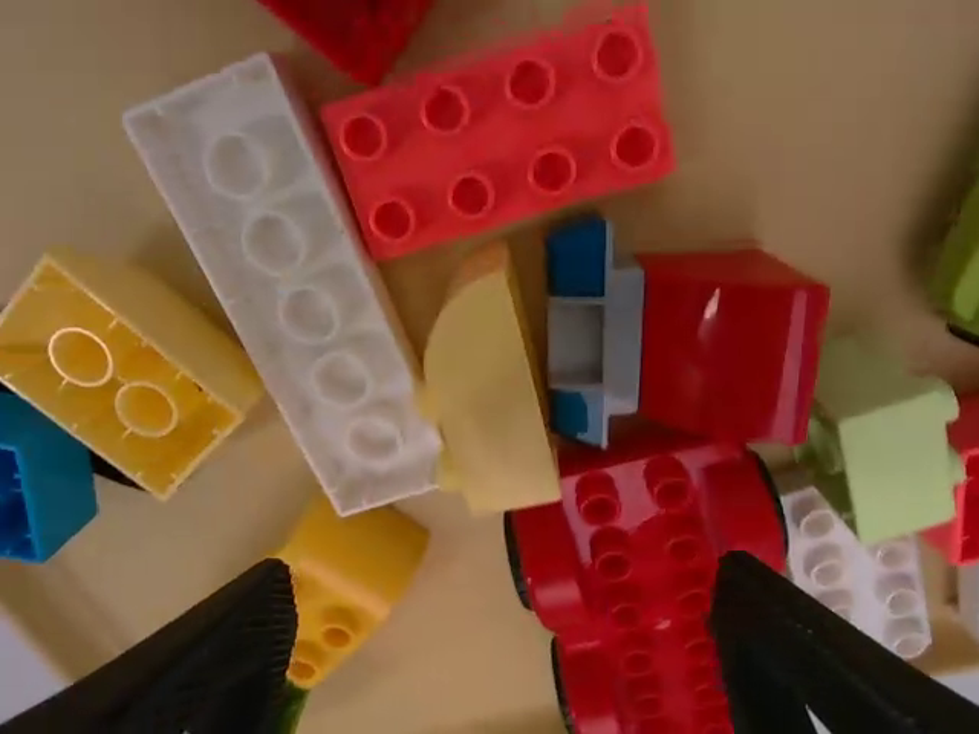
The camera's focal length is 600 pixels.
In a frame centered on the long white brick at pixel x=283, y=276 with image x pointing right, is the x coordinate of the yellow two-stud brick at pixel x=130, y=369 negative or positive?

negative

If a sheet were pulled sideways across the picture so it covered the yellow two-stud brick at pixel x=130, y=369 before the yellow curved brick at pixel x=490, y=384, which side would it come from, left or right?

left

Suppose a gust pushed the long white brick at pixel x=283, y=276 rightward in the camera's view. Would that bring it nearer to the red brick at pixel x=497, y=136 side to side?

yes

